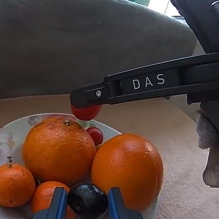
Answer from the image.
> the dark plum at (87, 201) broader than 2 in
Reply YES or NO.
NO.
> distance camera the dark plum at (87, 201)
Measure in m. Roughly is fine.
0.12 m.
